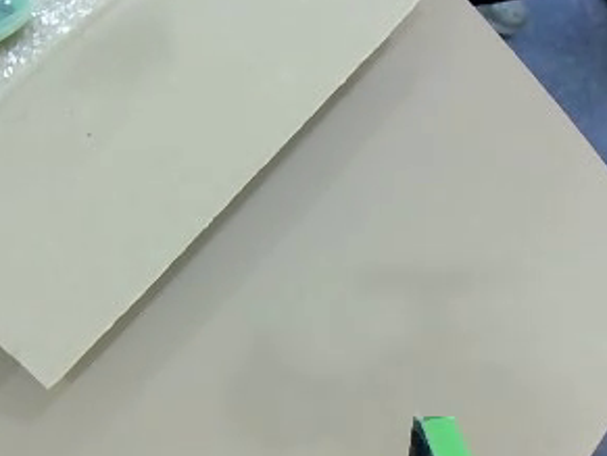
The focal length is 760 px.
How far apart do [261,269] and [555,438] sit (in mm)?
244

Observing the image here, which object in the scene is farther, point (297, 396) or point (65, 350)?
point (297, 396)

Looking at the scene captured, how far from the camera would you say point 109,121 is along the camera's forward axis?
35.8 cm

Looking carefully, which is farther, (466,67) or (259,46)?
(466,67)

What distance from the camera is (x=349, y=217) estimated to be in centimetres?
47.0

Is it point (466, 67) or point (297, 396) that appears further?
point (466, 67)

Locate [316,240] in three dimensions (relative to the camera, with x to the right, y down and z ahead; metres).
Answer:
(0.008, 0.008, 0.460)

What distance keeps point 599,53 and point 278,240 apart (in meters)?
1.60

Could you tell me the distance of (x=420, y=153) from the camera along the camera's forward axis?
0.50 m

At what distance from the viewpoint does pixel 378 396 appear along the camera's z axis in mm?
456

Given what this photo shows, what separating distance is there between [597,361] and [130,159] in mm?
365

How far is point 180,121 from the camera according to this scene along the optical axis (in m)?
0.39

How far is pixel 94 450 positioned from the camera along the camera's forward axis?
39.1cm

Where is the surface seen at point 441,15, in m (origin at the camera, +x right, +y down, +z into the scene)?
(0.101, -0.154, 0.528)

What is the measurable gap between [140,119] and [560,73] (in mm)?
1545

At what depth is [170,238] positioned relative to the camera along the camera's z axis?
39.6 cm

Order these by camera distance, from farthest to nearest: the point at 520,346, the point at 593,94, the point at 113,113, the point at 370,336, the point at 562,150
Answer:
1. the point at 593,94
2. the point at 562,150
3. the point at 520,346
4. the point at 370,336
5. the point at 113,113

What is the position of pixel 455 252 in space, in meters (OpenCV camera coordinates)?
(0.101, 0.016, 0.493)

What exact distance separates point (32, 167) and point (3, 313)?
0.07m

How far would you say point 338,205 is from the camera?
46.9 centimetres

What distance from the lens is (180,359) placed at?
0.42m

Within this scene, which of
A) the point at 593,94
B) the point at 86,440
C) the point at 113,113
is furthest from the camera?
the point at 593,94

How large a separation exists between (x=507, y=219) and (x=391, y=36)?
150 mm
